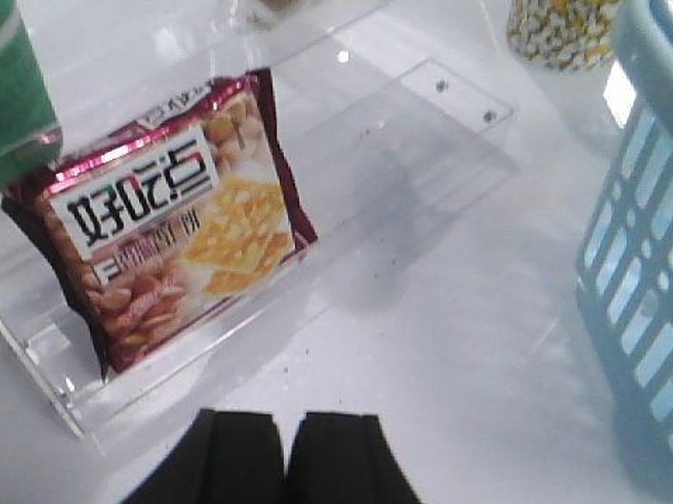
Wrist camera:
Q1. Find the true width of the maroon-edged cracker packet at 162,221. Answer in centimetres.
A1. 13.4 centimetres

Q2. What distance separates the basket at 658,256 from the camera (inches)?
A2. 12.3 inches

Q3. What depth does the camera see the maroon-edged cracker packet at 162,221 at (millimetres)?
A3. 336 millimetres

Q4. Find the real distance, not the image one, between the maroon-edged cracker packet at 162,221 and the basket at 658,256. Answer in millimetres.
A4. 230 millimetres

